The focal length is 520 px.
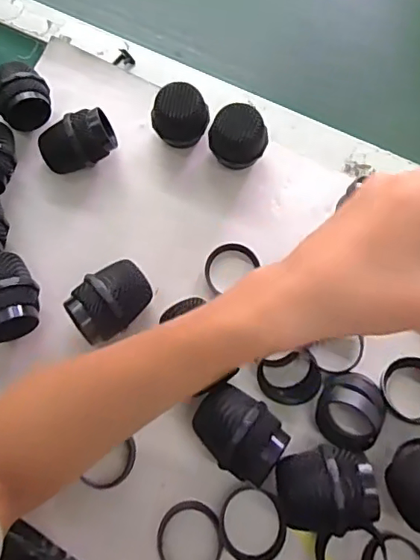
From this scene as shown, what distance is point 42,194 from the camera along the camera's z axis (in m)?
0.44

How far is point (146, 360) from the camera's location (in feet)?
0.98

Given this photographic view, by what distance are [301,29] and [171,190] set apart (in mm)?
245

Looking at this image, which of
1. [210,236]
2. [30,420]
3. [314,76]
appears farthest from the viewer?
[314,76]

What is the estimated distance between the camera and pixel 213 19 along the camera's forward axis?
50.3 centimetres

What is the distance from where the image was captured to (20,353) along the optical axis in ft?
1.40

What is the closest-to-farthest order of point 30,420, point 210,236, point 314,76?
point 30,420 → point 210,236 → point 314,76

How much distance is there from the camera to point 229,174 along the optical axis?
1.480 feet

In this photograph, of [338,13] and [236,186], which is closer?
[236,186]

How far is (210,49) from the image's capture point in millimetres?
493

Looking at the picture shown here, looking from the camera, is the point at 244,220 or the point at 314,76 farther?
the point at 314,76

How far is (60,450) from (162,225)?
0.617 feet

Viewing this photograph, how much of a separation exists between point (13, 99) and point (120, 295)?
0.628ft

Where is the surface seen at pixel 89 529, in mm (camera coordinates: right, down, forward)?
(-87, 165, 413)

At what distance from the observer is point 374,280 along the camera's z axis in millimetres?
254

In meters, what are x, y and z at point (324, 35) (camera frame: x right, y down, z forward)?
(0.125, -0.268, 0.532)

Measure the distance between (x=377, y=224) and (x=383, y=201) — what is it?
1.2 cm

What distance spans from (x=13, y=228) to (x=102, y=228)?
0.248ft

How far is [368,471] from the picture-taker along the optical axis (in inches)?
14.82

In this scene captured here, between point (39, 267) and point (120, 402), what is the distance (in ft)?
0.56

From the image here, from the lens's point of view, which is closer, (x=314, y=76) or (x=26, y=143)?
(x=26, y=143)

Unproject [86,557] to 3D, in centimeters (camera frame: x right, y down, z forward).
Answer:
(-8.7, 18.0, 40.9)

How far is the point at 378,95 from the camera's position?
536mm
